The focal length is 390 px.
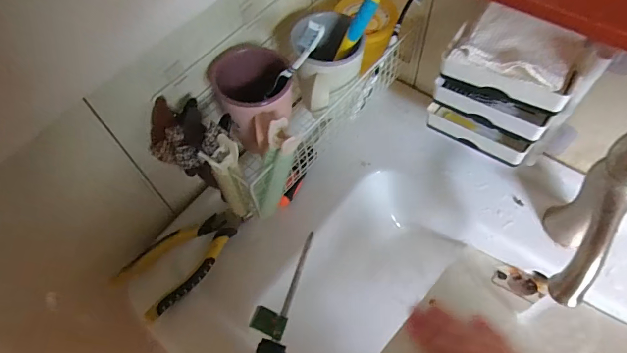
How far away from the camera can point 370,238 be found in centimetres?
55.4

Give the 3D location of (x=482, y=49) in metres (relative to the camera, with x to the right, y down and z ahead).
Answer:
(0.174, -0.130, 0.401)

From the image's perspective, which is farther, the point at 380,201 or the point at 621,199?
the point at 380,201

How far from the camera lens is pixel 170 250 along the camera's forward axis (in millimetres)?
460

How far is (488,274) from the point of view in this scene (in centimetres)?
49.2

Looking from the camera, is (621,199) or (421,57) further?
(421,57)

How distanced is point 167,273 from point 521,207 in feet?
1.454

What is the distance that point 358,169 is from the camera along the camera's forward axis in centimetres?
54.3

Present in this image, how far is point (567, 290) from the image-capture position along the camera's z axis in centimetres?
34.9

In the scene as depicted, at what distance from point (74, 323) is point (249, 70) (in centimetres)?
51.5

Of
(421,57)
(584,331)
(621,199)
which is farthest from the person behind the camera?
(421,57)

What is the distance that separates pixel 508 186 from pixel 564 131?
0.300 ft

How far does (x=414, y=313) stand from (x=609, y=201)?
0.741ft

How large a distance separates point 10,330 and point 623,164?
0.730 m

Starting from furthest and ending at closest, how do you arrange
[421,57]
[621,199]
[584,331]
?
[421,57]
[584,331]
[621,199]

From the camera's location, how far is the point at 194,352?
0.437m

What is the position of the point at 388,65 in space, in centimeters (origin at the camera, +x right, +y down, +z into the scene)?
(9.1, -13.6, 47.6)

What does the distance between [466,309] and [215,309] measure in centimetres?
29.2

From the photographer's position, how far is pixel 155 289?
1.454 ft

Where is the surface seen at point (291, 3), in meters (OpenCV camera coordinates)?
(-0.026, -0.204, 0.459)

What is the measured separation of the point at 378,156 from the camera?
548mm

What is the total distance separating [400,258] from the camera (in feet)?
1.834
